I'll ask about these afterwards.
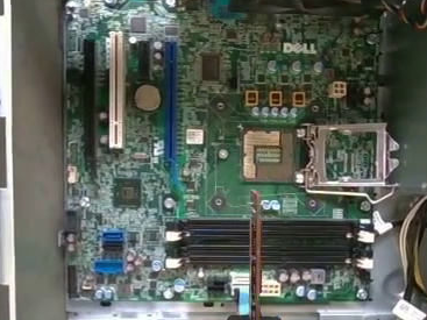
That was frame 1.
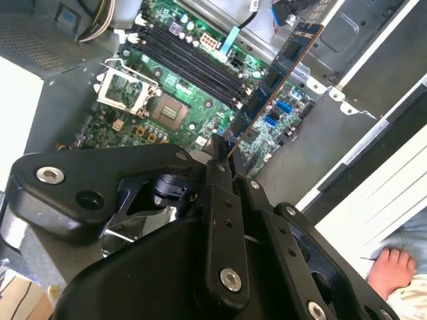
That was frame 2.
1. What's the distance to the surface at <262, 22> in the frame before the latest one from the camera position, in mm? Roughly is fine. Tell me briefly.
Close to 368mm.
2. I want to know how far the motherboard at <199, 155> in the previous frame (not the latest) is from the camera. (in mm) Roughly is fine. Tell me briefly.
365mm or so.
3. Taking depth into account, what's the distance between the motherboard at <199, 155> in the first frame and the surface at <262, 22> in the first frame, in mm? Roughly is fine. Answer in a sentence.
I'd say 114mm.
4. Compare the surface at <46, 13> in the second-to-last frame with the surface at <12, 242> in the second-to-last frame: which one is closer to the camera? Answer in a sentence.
Pretty sure it's the surface at <12, 242> in the second-to-last frame.
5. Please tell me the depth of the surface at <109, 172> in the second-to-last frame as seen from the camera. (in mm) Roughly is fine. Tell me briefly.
About 363mm from the camera.
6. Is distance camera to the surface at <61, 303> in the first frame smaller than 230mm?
no
